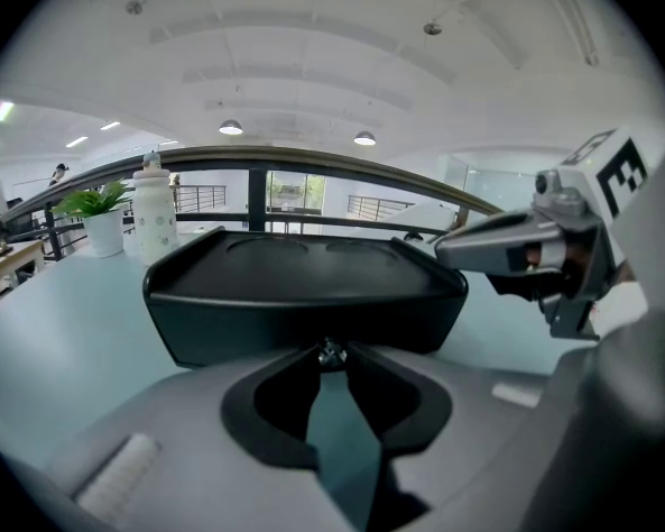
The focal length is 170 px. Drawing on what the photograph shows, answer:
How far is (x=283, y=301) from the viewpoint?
104 mm

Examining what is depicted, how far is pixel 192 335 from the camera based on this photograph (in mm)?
92

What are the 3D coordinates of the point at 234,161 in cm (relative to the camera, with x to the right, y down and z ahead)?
(-32.3, -34.6, 45.6)

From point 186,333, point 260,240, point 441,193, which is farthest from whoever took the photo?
point 441,193

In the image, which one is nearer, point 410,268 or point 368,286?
point 368,286

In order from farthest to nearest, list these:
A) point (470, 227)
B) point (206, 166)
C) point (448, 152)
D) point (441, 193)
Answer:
point (448, 152) > point (441, 193) > point (206, 166) > point (470, 227)

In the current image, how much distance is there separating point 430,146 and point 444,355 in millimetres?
5049

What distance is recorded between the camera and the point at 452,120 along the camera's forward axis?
8.549 ft

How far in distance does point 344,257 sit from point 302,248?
0.042 m

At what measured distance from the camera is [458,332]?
181 mm

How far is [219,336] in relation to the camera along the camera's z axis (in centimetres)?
10.2

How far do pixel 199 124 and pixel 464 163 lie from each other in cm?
739.1

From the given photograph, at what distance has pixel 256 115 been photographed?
3576 millimetres

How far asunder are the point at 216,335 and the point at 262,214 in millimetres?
534

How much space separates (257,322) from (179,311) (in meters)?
0.052

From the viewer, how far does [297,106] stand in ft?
11.287

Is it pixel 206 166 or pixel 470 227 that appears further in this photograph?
pixel 206 166

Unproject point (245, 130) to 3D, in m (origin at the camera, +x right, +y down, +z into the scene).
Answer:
(-2.658, -4.096, 3.928)

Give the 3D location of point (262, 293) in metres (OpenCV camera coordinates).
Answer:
(-0.042, 0.017, 0.097)

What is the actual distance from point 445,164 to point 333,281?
482.6 centimetres

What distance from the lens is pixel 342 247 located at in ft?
0.627

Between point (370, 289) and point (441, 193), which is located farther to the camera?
point (441, 193)

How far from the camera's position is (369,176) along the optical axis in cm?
60.1
